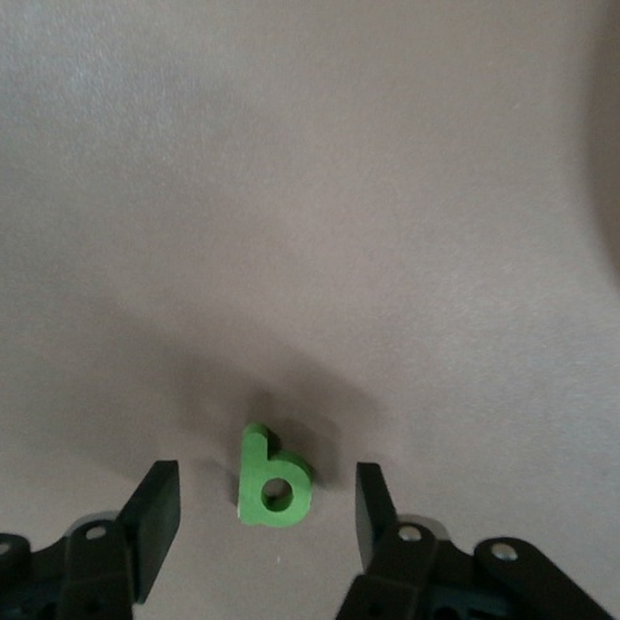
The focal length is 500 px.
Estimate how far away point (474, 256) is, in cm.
15.7
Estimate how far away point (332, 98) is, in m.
0.149
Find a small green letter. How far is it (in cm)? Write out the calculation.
Position in the image: (280, 506)
Edges: (241, 473), (311, 478)
Size in pixels = sqrt((311 - 241)^2 + (478 - 473)^2) = 70 px
Real size ≈ 2.2 cm
Distance from the camera = focal length * real size / size in pixels = 500 * 2.2 / 70 = 15.7 cm
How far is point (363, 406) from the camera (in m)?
0.164
